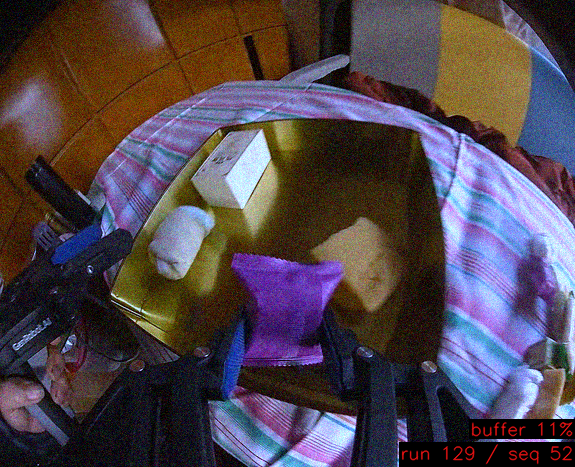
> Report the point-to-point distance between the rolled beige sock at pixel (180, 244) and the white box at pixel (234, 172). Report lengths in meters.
0.093 m
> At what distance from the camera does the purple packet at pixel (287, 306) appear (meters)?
0.102 m
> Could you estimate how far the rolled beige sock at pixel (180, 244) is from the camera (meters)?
0.198 m
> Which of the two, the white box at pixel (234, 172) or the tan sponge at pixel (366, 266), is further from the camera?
the white box
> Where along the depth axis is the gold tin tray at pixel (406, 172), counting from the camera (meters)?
0.233 m
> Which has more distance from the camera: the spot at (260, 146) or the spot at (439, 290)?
the spot at (260, 146)
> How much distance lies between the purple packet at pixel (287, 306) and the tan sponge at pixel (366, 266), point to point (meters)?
0.078 m
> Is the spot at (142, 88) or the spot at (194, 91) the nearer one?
the spot at (142, 88)
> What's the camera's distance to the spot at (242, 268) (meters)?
0.106 m
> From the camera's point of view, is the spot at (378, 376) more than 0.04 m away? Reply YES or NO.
YES
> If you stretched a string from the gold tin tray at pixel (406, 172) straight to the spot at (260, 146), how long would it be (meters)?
0.188 m
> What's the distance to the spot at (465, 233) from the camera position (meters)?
0.185 m
